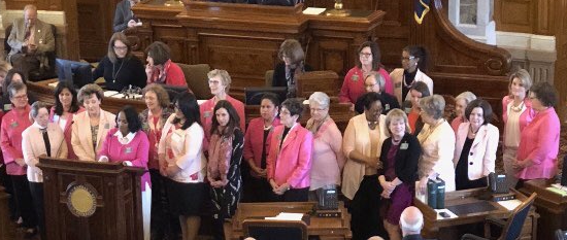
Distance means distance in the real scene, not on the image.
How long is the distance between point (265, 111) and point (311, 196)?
2.83 feet

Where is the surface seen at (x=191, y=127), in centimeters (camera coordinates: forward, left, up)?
(974, 75, -6)

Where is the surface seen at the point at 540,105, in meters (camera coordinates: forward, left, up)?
(9.95, -2.12, 0.12)

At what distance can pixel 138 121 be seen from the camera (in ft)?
31.9

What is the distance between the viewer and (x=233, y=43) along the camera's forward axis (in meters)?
12.7

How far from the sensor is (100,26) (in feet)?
55.1

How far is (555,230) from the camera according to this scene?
9.61m

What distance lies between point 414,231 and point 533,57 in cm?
618

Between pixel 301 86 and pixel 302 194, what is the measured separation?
56.2 inches

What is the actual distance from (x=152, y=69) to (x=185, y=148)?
182 centimetres

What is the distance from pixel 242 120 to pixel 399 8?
381cm

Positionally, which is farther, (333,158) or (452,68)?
(452,68)

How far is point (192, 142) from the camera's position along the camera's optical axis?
383 inches

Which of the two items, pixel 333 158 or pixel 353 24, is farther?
pixel 353 24

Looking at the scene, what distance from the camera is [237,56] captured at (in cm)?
1270

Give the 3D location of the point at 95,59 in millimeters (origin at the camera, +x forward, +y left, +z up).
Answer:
(16939, 2675, 865)

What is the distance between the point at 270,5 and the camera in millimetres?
12445

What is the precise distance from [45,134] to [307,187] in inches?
89.5

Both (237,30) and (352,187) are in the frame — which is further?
(237,30)

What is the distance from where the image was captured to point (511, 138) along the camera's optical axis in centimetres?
1034

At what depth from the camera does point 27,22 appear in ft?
47.6
